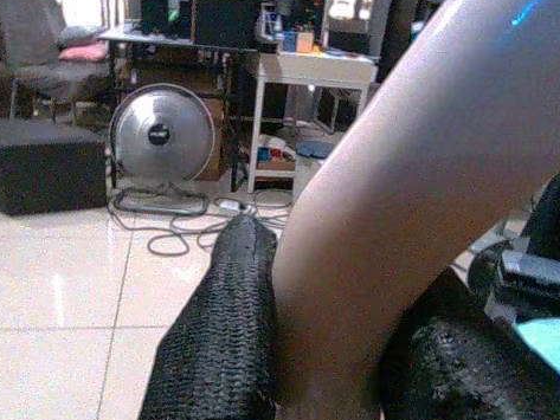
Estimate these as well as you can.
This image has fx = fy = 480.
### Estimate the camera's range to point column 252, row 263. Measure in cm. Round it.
8 centimetres

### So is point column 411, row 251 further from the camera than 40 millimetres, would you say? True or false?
true

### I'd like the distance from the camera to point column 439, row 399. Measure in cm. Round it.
6 centimetres

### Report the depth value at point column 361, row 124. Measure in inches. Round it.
3 inches

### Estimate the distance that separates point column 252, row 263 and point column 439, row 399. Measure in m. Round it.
0.03 metres

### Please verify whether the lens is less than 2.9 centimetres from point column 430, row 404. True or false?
false

